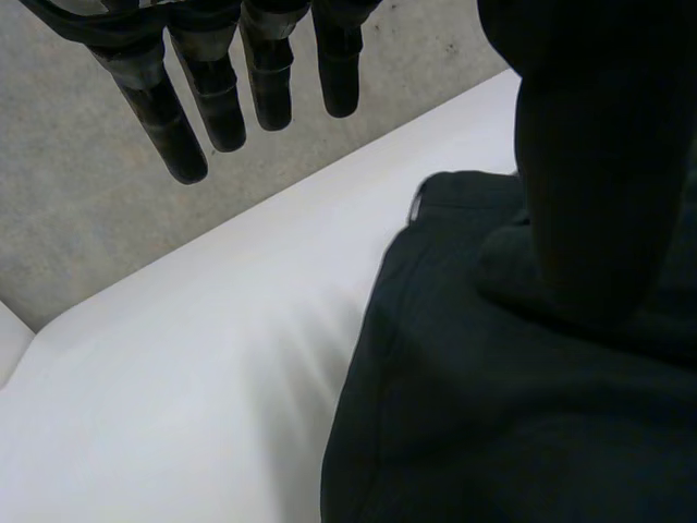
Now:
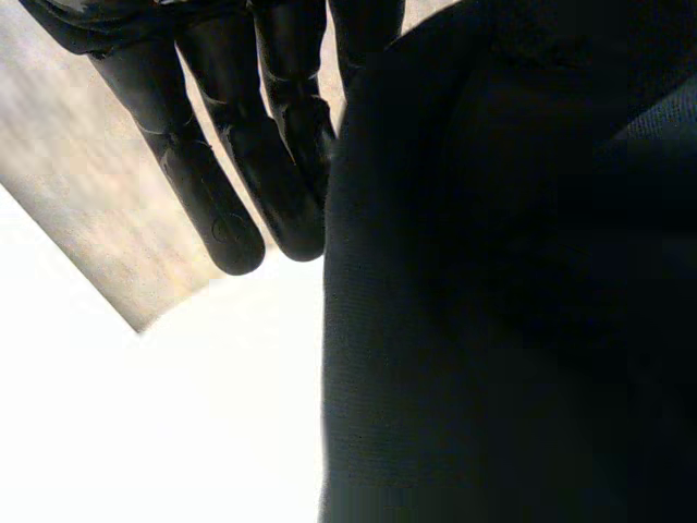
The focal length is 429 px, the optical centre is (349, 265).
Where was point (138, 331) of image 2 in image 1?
[35, 329]
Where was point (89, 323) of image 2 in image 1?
out of view
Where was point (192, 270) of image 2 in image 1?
[93, 269]
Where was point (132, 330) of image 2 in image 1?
[28, 328]
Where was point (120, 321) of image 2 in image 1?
[15, 320]
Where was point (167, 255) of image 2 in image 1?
[66, 254]
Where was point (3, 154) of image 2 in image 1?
out of view
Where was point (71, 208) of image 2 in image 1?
out of view
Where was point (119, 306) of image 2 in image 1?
[12, 305]
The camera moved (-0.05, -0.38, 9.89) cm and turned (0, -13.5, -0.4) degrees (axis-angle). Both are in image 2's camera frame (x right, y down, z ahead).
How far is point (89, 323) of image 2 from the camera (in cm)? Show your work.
Same point in image 1: out of view, so can't triangulate
Estimated depth ~ 53.2 cm
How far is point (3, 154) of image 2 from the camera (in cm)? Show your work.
Same point in image 1: out of view, so can't triangulate
Estimated depth ~ 51.8 cm
